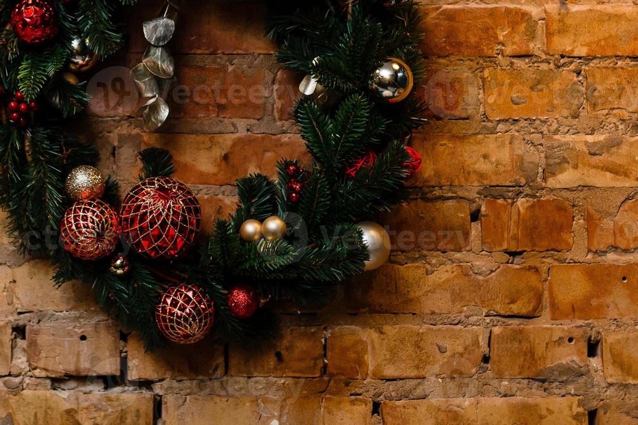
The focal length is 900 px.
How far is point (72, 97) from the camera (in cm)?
113.0
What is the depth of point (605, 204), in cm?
120.4
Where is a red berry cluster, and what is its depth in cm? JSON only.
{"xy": [14, 106], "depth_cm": 110.5}
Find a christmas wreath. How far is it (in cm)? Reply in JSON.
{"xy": [162, 211], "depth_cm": 108.9}
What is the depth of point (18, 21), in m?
1.098
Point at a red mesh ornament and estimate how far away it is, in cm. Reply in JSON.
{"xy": [160, 217], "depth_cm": 108.6}
